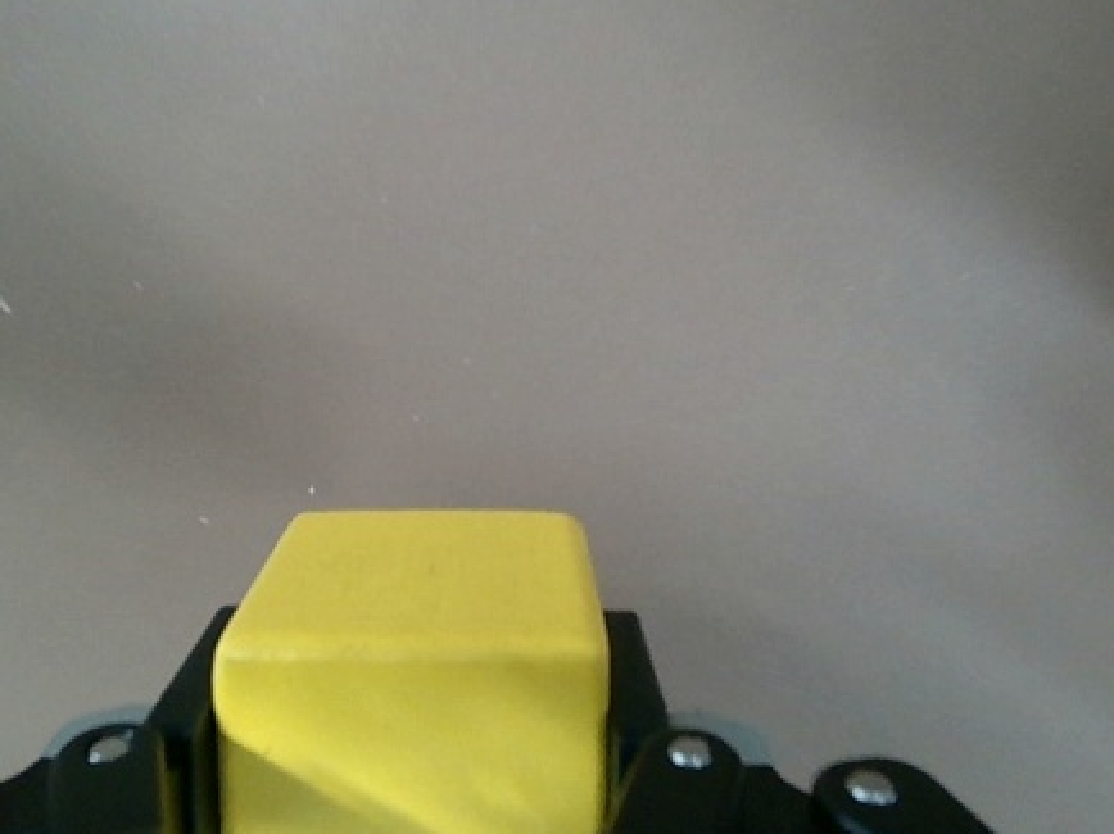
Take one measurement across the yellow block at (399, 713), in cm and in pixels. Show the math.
Physical span ≈ 4.7 cm
Edges: (219, 713), (604, 713)
Span in the image = 604 − 219 = 385 px
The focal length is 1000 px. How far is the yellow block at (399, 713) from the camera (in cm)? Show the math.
Depth = focal length × physical span ÷ span in the image = 1000 × 4.7 ÷ 385 = 12.2 cm
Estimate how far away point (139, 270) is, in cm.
29.5
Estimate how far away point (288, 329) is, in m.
0.296
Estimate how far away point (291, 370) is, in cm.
29.7
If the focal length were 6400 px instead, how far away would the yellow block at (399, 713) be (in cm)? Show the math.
Depth = focal length × physical span ÷ span in the image = 6400 × 4.7 ÷ 385 = 78.1 cm
